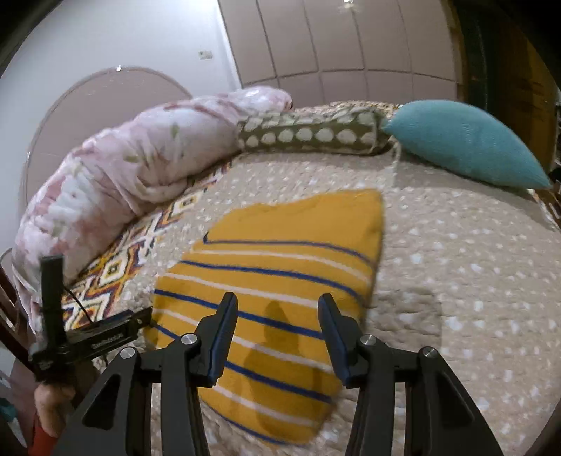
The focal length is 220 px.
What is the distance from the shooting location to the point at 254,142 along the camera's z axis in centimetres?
56.1

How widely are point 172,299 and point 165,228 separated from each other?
245mm

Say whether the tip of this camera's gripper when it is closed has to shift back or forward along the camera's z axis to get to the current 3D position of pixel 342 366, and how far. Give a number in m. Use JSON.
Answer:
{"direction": "back", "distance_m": 0.059}

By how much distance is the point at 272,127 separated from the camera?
1.684ft

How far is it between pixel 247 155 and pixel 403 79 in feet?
5.78

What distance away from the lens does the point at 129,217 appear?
1.537ft

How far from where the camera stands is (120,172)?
37.4cm

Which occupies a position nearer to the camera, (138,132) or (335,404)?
(335,404)

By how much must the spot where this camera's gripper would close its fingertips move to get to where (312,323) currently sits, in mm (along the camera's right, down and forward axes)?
(25, 25, 24)

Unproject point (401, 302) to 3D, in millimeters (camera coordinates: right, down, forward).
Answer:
(128, 63, 190)

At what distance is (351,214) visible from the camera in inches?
9.71

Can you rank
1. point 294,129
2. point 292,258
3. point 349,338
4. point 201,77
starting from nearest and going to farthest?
point 349,338 → point 292,258 → point 294,129 → point 201,77

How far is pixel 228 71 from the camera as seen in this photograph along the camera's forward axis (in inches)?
66.18

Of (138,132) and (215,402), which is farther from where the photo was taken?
(138,132)

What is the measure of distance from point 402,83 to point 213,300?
6.977 feet

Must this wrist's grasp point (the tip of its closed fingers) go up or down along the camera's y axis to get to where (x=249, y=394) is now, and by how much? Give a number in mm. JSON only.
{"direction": "down", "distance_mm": 72}

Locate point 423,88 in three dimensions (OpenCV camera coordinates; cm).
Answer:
(127.6, -133.2, 119.2)

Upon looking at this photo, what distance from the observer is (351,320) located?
0.09 meters

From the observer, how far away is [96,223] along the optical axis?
1.219ft

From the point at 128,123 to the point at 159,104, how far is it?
42.96 inches

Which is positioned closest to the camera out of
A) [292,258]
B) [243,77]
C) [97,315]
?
[292,258]

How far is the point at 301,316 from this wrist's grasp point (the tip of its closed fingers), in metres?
0.04

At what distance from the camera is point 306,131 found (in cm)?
47.2

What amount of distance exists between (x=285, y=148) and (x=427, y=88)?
1.80 metres

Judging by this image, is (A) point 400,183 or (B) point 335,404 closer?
(B) point 335,404

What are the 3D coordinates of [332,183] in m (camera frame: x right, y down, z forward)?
(0.106, -0.110, 0.396)

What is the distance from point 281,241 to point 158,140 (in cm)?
43.0
